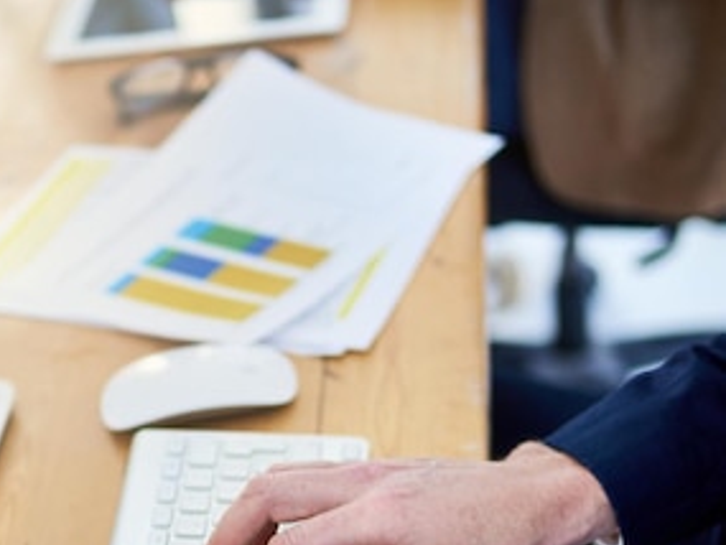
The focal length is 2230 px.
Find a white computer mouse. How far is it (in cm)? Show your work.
Position in the image: (197, 385)
Edge pixels: (103, 398), (294, 370)
Span in pixels = √((294 − 103)² + (398 − 370)²) = 193 px
True span ≈ 11.0 cm
Depth = focal length × true span / span in pixels = 2230 × 11.0 / 193 = 127.1 cm
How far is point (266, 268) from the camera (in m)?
1.377
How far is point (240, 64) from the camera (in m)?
1.591
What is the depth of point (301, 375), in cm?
130.5
